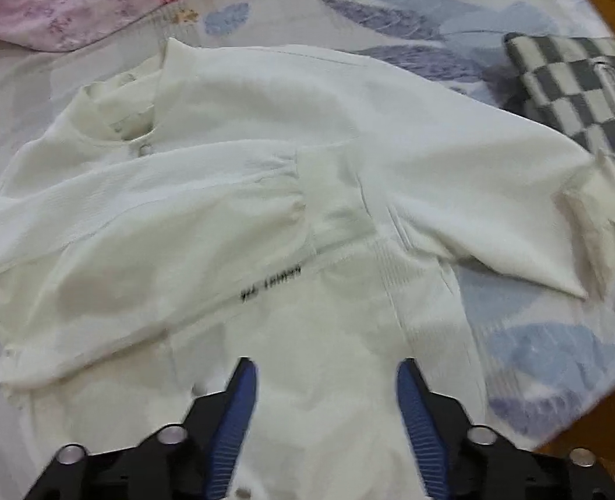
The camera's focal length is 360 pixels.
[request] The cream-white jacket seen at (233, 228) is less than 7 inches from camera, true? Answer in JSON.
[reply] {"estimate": false}
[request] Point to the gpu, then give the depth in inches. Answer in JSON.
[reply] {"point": null, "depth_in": null}
